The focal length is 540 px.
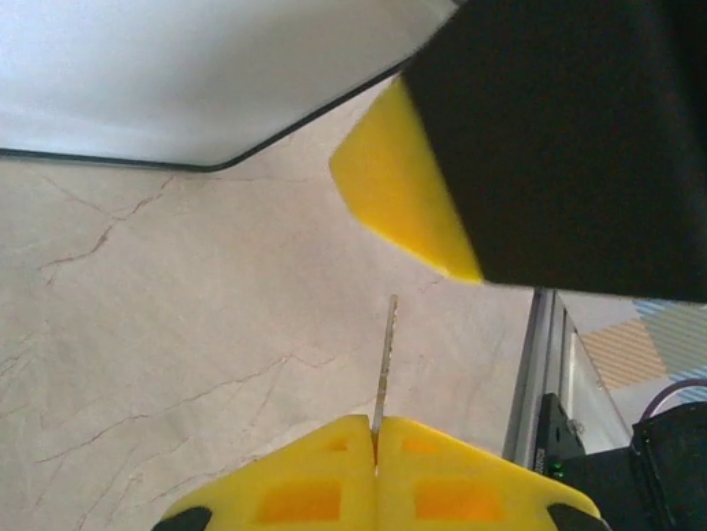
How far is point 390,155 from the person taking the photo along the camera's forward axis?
8.5 centimetres

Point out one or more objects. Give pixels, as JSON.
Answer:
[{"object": "key", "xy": [384, 367]}]

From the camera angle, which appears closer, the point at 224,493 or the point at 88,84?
the point at 224,493

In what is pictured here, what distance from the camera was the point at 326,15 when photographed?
14.1 cm

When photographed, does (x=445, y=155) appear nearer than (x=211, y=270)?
Yes

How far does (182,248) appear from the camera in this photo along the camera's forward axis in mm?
202

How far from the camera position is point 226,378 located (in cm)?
19.6

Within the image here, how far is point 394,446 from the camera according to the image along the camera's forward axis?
79mm

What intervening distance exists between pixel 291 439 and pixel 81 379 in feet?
0.28

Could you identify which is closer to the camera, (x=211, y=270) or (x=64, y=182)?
(x=64, y=182)

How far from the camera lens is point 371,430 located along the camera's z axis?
8.6cm

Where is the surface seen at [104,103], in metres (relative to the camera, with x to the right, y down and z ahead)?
(-0.070, -0.045, 0.150)

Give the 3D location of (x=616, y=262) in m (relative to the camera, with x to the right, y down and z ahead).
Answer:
(0.038, -0.001, 0.075)

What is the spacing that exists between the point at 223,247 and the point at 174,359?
0.179 feet

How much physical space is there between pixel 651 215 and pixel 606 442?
1.997 feet

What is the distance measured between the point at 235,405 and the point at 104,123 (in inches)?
4.09

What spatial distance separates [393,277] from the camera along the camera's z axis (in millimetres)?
327

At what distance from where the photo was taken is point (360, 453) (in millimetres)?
77
